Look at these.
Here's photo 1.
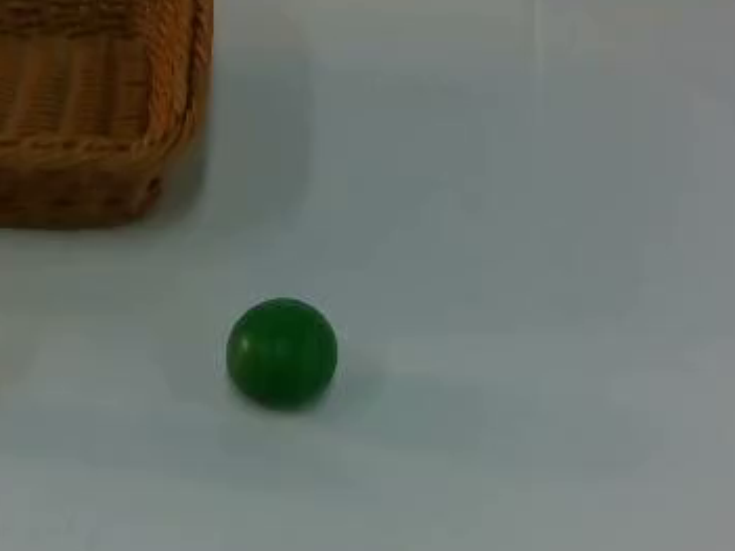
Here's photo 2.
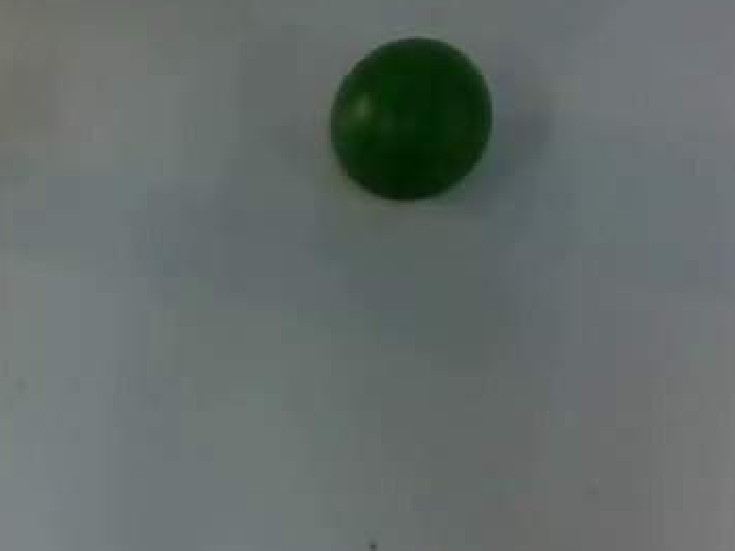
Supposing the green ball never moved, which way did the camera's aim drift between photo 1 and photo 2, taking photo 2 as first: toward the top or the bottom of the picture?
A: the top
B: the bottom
A
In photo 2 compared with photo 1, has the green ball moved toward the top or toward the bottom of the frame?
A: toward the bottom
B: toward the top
B
